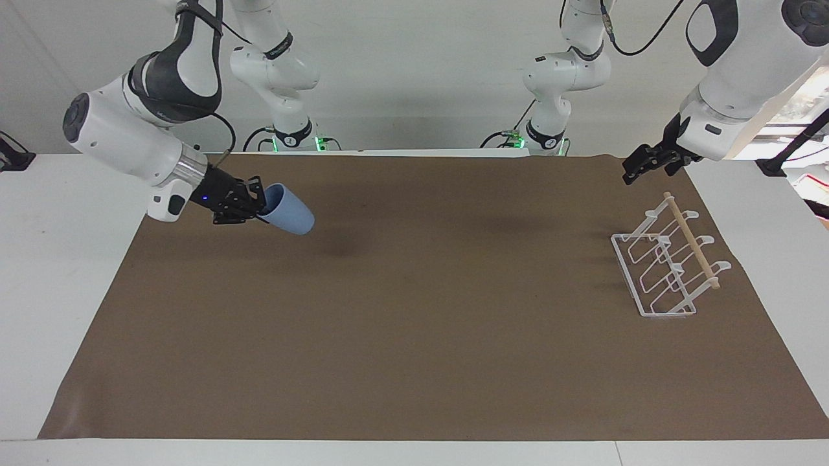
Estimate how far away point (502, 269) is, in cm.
101.2
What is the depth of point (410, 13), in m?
1.50
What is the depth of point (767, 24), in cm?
47.5
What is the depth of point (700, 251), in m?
0.84
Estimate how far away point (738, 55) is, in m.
0.51
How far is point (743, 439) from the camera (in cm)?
79.5
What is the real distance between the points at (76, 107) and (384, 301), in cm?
65.8
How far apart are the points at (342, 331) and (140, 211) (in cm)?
67.7
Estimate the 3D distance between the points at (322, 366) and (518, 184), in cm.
73.8
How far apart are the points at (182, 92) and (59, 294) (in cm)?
73.2
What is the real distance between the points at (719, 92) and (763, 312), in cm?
70.6
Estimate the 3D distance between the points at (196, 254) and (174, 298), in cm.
12.5
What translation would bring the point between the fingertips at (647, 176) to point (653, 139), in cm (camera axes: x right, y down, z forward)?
-5.0, -4.7, -10.3
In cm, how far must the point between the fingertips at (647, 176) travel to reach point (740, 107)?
23.5
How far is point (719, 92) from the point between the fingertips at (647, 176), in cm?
23.7
